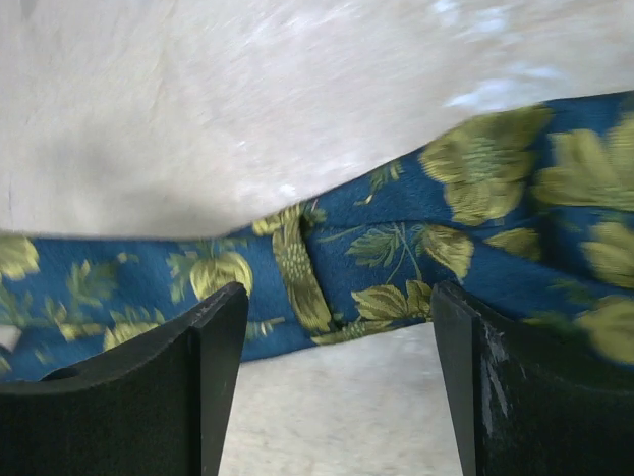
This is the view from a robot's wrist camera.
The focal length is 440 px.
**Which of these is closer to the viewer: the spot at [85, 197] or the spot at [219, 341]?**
spot at [219, 341]

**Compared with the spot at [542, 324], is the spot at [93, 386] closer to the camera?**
Yes.

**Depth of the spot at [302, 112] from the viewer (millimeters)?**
165

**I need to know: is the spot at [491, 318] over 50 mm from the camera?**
Yes.

